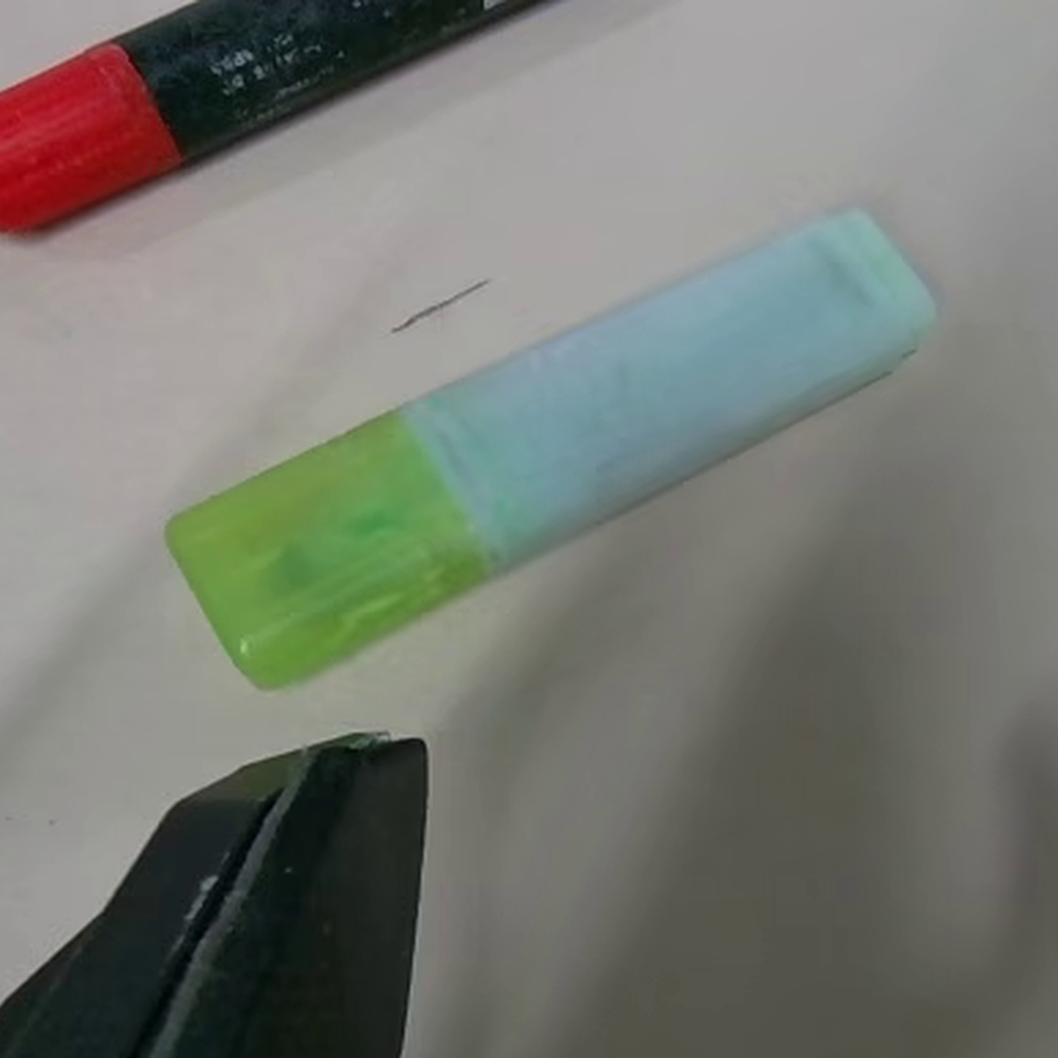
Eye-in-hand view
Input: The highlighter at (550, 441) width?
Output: 24mm
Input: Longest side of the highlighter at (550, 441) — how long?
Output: 104mm
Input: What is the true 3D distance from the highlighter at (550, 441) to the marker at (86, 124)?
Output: 80mm
